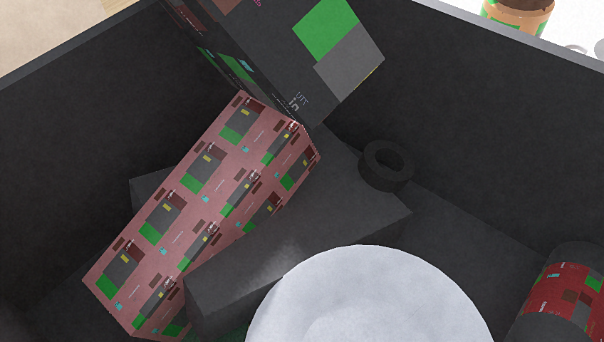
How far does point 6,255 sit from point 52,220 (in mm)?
45

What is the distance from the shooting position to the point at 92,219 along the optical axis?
449mm

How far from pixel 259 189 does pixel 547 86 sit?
0.782 ft

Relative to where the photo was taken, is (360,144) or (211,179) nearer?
(211,179)

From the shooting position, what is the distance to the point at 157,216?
1.221ft

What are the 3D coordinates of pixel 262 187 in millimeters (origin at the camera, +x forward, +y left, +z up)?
(374, 33, -14)

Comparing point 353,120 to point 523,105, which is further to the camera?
point 353,120

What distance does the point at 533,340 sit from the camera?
1.022 ft

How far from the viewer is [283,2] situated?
241 millimetres

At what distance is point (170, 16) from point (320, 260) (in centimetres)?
25.2

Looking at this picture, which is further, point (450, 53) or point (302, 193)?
point (302, 193)

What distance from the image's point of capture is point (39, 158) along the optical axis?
368 millimetres

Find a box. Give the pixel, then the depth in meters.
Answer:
(201, 215), 0.360 meters

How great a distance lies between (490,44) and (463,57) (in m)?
0.027

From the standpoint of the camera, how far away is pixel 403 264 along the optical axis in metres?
0.355

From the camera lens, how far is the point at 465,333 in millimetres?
333

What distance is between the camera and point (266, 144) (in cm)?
37.0

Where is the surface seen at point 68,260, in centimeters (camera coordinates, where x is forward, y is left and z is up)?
(45.0, 23.5, -9.0)
